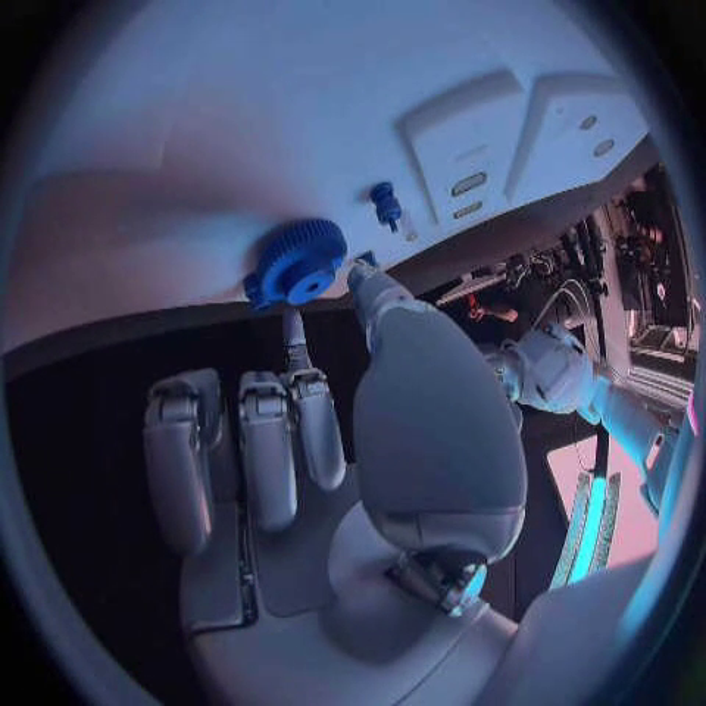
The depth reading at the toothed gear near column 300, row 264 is eleven centimetres.
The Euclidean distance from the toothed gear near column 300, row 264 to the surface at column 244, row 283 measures five centimetres.
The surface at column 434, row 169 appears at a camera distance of eight centimetres.
